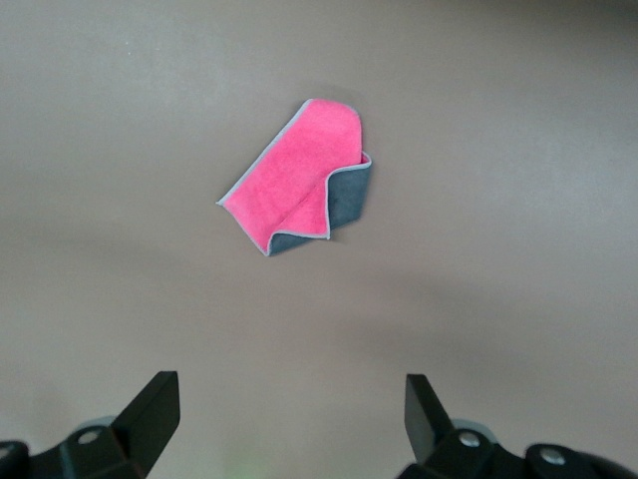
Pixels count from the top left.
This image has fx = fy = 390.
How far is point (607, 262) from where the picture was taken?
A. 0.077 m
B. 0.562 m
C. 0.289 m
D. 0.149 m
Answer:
B
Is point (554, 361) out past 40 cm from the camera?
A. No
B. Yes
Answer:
B
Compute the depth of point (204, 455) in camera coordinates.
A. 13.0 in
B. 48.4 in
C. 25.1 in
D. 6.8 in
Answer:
C
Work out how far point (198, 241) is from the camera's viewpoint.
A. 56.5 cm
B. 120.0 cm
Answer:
A
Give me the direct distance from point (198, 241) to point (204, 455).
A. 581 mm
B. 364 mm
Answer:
B
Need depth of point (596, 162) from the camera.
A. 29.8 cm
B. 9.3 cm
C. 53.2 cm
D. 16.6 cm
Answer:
C
